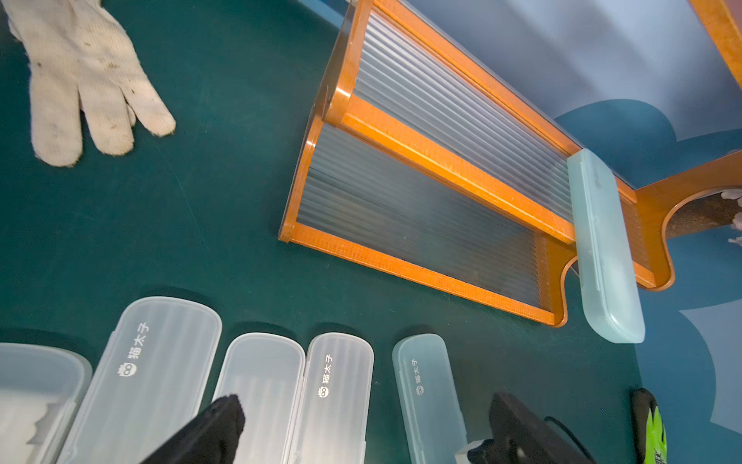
Measured from the fingertips, the pale blue case seen at [606, 249] is 11.9 inches away.
In the photo, the white glove seen at [80, 80] is found to the left of the gripper.
In the gripper's camera frame, the direction toward the white glove seen at [80, 80] is up.
By my estimate, the white glove seen at [80, 80] is 9.2 inches from the camera.
